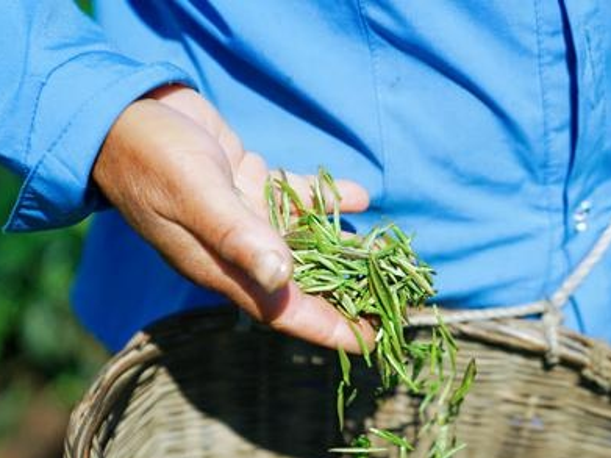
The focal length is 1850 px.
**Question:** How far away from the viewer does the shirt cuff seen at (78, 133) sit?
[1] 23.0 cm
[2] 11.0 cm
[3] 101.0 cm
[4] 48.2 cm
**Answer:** 3

